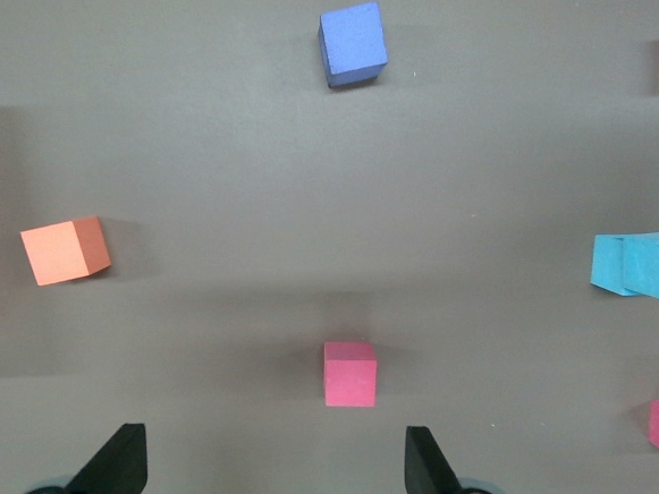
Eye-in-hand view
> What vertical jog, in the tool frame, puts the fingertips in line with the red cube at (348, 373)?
8.7 cm down
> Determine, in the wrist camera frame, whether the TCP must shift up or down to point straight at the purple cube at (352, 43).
up
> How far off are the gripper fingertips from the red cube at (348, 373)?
35.3 cm
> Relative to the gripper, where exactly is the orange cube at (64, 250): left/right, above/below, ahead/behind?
25.4 cm to the left; 5.5 cm up; 31.9 cm forward
